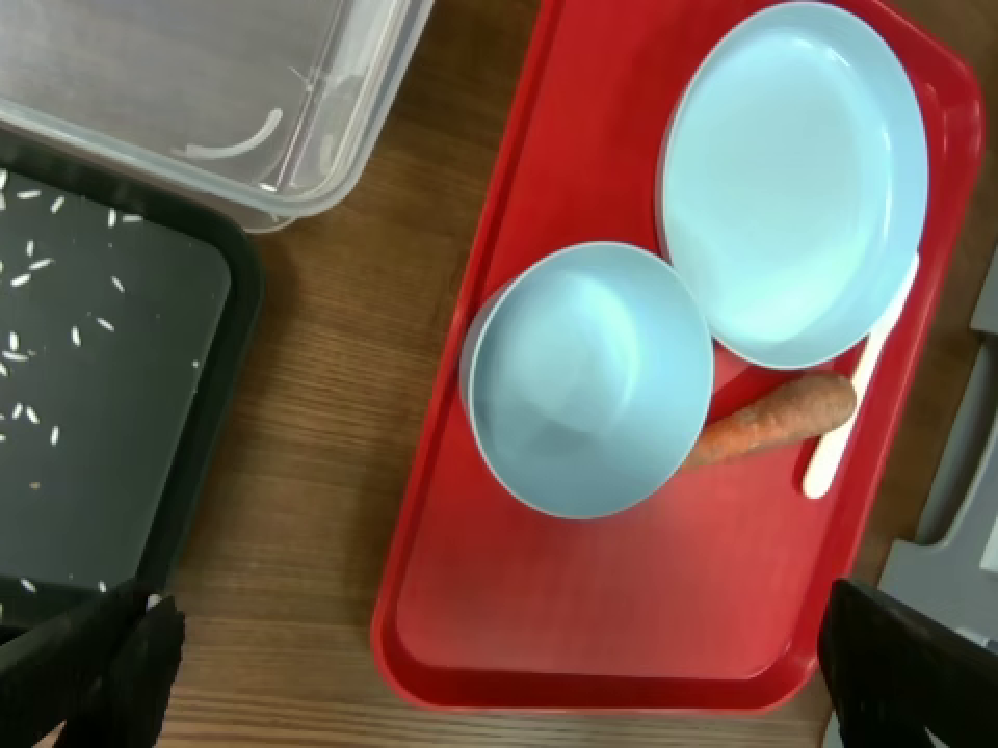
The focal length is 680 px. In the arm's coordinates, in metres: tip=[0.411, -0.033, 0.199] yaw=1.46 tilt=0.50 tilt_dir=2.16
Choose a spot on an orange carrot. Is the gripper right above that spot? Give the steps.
Orange carrot: pixel (805, 406)
Spot straight below the gripper: (308, 388)
Error right in the picture ~ 0.255 m
Error up in the picture ~ -0.020 m
Picture right, in the arm's axes = (cos(yaw), sin(yaw)) = (cos(1.46), sin(1.46)) = (0.111, 0.994)
Picture up, in the arm's axes = (-sin(yaw), cos(yaw)) = (-0.994, 0.111)
Move = error right * picture right + error up * picture up = 0.255 * (0.111, 0.994) + (-0.020) * (-0.994, 0.111) = (0.048, 0.251) m
New position = tip + move = (0.411, -0.033) + (0.048, 0.251) = (0.459, 0.218) m
Length of the move = sqrt(0.048**2 + 0.251**2) = 0.256 m
Lined up (within 0.02 m)? 0.256 >= 0.02, so no
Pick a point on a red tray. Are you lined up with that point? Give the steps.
Red tray: pixel (645, 609)
Spot straight below the gripper: (308, 388)
Error right in the picture ~ 0.180 m
Error up in the picture ~ -0.137 m
Picture right, in the arm's axes = (cos(yaw), sin(yaw)) = (cos(1.46), sin(1.46)) = (0.111, 0.994)
Picture up, in the arm's axes = (-sin(yaw), cos(yaw)) = (-0.994, 0.111)
Move = error right * picture right + error up * picture up = 0.180 * (0.111, 0.994) + (-0.137) * (-0.994, 0.111) = (0.156, 0.164) m
New position = tip + move = (0.411, -0.033) + (0.156, 0.164) = (0.567, 0.131) m
Length of the move = sqrt(0.156**2 + 0.164**2) = 0.226 m
Lined up (within 0.02 m)? 0.226 >= 0.02, so no
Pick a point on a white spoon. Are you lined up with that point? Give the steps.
White spoon: pixel (824, 464)
Spot straight below the gripper: (308, 388)
Error right in the picture ~ 0.299 m
Error up in the picture ~ -0.062 m
Picture right, in the arm's axes = (cos(yaw), sin(yaw)) = (cos(1.46), sin(1.46)) = (0.111, 0.994)
Picture up, in the arm's axes = (-sin(yaw), cos(yaw)) = (-0.994, 0.111)
Move = error right * picture right + error up * picture up = 0.299 * (0.111, 0.994) + (-0.062) * (-0.994, 0.111) = (0.095, 0.290) m
New position = tip + move = (0.411, -0.033) + (0.095, 0.290) = (0.506, 0.257) m
Length of the move = sqrt(0.095**2 + 0.290**2) = 0.305 m
Lined up (within 0.02 m)? 0.305 >= 0.02, so no
